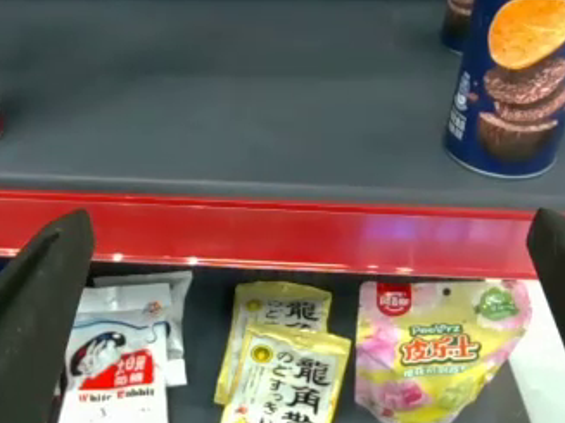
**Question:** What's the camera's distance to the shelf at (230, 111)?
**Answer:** Approximately 15.6 inches

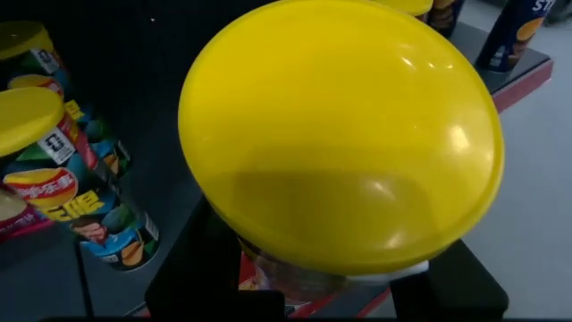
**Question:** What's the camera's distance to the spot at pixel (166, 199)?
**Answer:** Approximately 15.8 inches

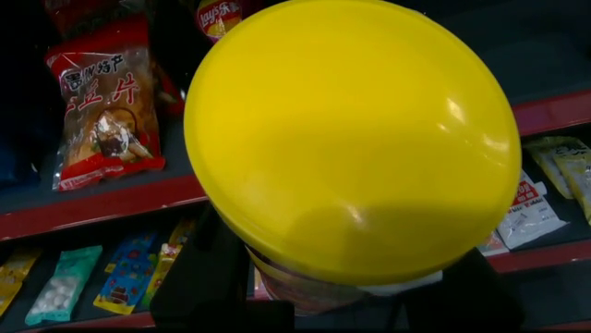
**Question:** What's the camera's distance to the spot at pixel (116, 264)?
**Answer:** Approximately 34.6 inches

